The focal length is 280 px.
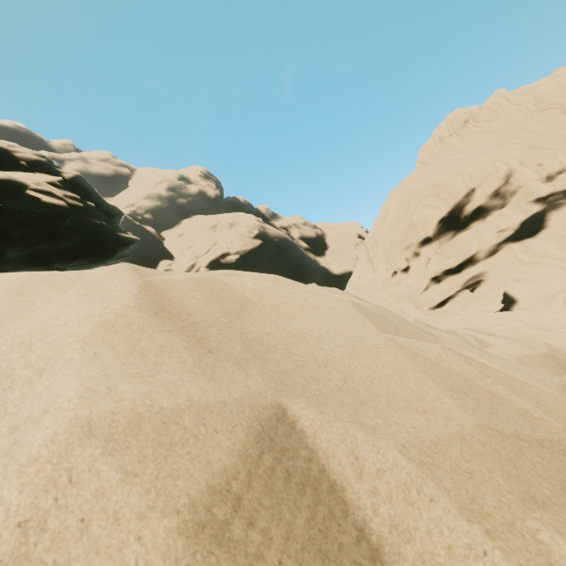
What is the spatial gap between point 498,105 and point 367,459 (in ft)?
177

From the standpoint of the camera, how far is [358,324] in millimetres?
1280

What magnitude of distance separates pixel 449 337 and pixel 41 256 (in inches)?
513

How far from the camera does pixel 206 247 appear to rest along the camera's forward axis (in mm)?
60906

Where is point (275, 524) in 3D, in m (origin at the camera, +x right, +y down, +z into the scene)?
(-0.01, 0.35, 0.41)

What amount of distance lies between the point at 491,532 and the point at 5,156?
2037 centimetres

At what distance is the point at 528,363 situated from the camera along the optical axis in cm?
298

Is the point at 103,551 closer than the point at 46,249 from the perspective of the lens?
Yes

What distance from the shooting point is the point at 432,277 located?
2988 cm

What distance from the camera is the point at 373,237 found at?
3750cm

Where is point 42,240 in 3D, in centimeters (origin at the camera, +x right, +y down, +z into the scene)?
(-859, -153, 1012)

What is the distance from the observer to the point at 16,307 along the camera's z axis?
3.51 feet

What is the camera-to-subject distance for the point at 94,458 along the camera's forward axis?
0.40 meters

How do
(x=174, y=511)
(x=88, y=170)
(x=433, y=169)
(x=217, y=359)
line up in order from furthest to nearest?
(x=88, y=170), (x=433, y=169), (x=217, y=359), (x=174, y=511)

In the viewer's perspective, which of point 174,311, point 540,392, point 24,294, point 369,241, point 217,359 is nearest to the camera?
point 217,359

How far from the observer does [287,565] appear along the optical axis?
1.22 feet

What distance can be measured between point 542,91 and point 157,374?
51.0 m

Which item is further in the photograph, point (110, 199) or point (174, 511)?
point (110, 199)

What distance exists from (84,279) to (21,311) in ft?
1.39

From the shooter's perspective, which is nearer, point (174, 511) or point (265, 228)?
point (174, 511)

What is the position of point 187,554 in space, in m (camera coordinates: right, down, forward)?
(-0.11, 0.32, 0.33)

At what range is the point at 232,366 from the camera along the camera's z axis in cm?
72

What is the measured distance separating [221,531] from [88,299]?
0.92 meters
